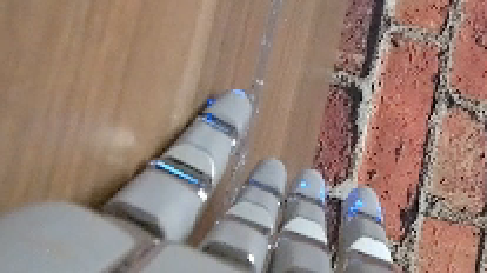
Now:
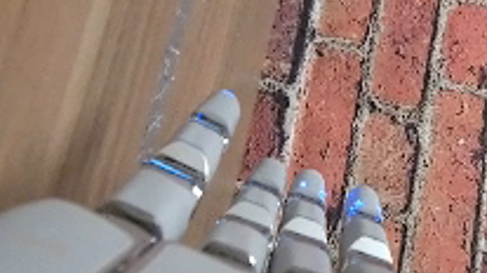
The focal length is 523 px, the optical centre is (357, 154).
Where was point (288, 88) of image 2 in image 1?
[361, 81]
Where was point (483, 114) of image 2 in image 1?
out of view
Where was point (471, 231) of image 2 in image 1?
out of view
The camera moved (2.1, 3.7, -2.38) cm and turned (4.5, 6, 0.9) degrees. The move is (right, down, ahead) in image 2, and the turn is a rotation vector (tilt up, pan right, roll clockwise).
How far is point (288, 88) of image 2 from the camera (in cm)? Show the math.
Same point in image 1: (361, 81)
Lens distortion: small, but non-square pixels can throw off triangulation
Depth by eye ≈ 53.6 cm
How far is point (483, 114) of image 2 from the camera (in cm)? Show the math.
Same point in image 1: out of view, so can't triangulate
Depth by eye ≈ 54.7 cm
